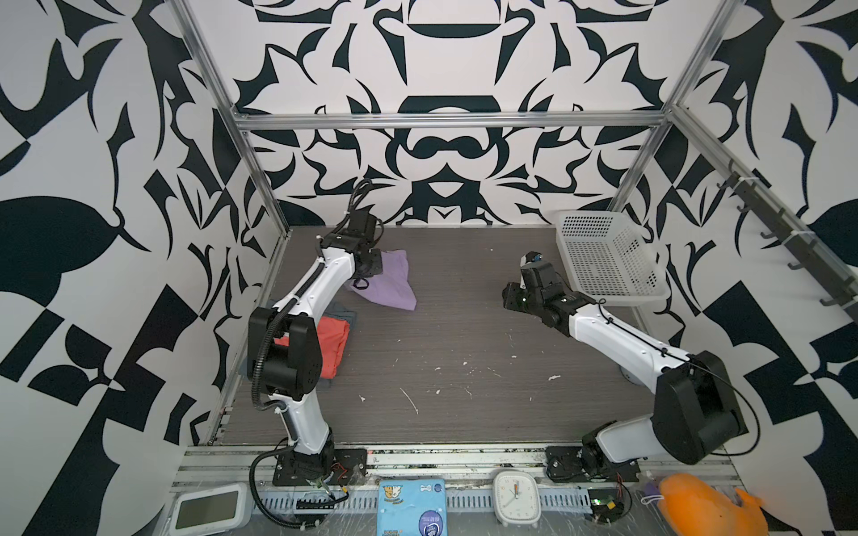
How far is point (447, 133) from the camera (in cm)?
101.0
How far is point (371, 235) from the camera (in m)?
0.76
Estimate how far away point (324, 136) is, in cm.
100.6
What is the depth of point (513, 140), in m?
1.03
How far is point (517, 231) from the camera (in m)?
1.25
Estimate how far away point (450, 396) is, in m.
0.86
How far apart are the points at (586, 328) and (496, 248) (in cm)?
61.6
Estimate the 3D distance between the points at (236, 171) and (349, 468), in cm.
85.6
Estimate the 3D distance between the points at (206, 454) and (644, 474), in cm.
98.0
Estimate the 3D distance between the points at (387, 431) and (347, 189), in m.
0.76
